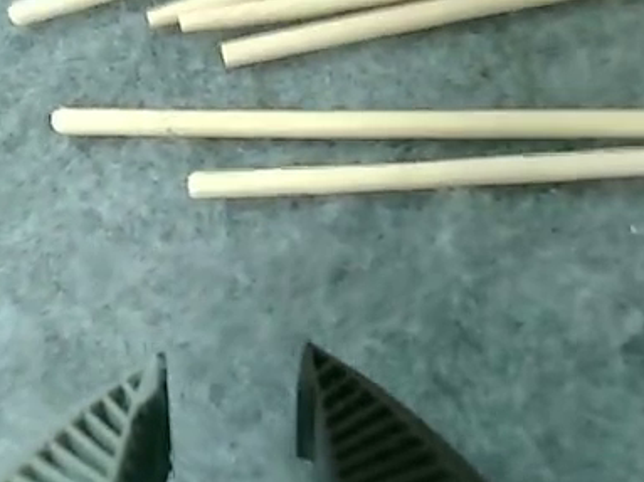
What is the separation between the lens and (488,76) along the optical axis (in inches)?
6.79

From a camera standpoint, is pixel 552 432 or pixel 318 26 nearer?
pixel 552 432

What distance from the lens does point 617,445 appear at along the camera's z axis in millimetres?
151

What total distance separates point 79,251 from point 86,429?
0.067m

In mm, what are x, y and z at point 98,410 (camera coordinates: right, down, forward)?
(-33, 25, 111)

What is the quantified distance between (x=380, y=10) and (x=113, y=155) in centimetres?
7.0

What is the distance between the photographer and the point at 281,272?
0.163 meters

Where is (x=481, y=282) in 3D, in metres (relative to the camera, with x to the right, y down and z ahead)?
(0.033, 0.009, 0.161)

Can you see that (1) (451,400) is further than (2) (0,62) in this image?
No

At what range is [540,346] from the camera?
157mm

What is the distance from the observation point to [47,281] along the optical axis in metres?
0.164

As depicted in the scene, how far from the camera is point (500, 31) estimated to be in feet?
0.576

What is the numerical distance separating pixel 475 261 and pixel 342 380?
0.186 feet

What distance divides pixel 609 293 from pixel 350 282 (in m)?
0.051

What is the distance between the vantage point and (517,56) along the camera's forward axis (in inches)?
6.83

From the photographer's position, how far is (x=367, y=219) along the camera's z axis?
16.5cm

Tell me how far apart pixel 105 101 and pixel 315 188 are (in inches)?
2.18

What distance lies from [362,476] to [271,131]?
0.305 feet

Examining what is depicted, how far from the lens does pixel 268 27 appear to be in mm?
178

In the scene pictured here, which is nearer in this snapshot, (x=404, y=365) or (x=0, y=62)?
(x=404, y=365)

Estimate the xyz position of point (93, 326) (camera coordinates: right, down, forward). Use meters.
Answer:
(-0.050, 0.019, 0.161)
